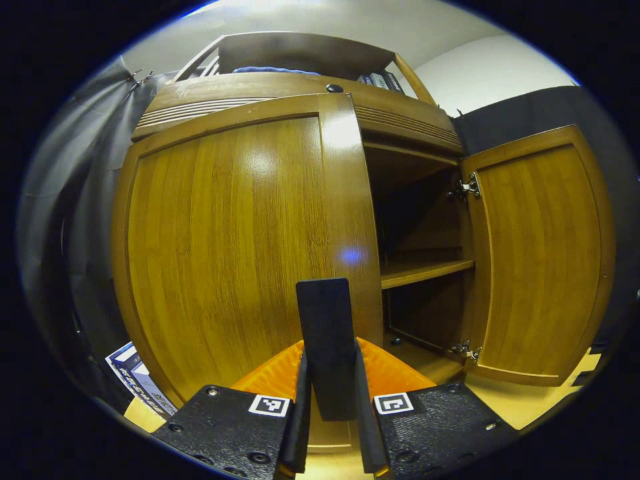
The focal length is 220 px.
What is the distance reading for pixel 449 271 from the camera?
0.966 feet

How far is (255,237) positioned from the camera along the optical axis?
0.155m

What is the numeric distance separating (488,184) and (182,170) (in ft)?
1.383

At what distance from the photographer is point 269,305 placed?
0.147 m

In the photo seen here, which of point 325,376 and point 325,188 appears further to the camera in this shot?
point 325,188

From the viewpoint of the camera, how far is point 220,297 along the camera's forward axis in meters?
0.149

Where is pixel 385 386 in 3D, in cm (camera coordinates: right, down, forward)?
(2.9, 7.8, 7.4)

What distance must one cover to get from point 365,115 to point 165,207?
0.279 meters

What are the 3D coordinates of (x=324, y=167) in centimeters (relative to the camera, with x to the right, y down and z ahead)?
(0.3, -6.6, 16.2)

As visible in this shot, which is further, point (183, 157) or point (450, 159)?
point (450, 159)

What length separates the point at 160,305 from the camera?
0.473 ft

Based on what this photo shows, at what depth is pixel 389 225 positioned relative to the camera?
0.570 metres

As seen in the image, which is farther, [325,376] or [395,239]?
[395,239]

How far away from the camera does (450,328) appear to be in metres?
0.374

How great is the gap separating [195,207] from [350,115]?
166 mm

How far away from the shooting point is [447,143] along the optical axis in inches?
11.54

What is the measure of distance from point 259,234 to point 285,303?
6.1cm
